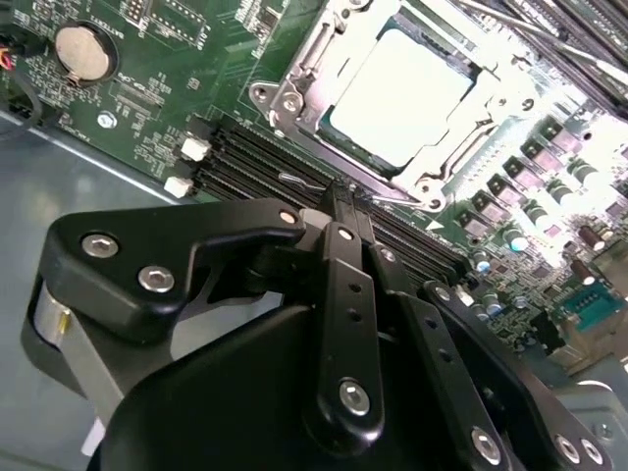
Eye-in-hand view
camera range to pixel x=367, y=367 (centimeters) = 7.0
pixel x=235, y=81 z-depth (centimeters) = 15.8
viewer distance to pixel x=287, y=431 (centimeters) = 6.0
pixel x=466, y=249 farther than pixel x=454, y=432 by (centimeters) = 13.4
distance from camera to pixel x=320, y=320 (centimeters) = 7.9
